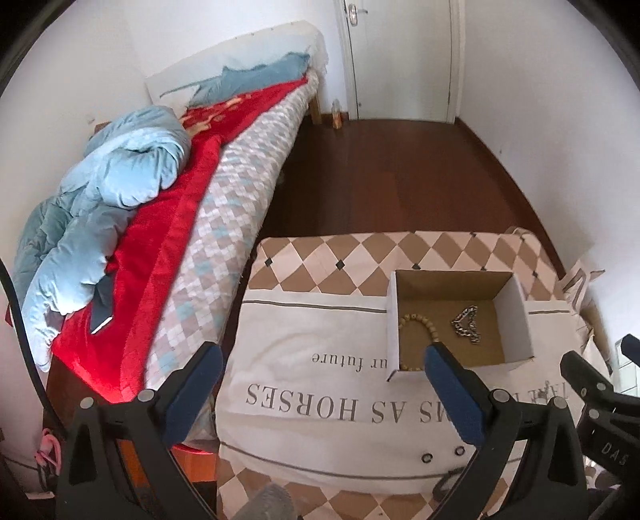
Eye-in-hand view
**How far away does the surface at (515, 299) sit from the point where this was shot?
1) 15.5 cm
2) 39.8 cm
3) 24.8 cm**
3

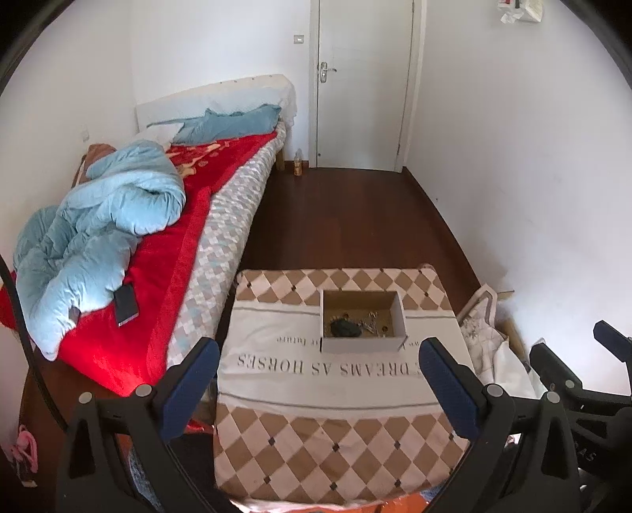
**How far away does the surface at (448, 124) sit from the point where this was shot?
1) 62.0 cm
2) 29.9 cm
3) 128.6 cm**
3

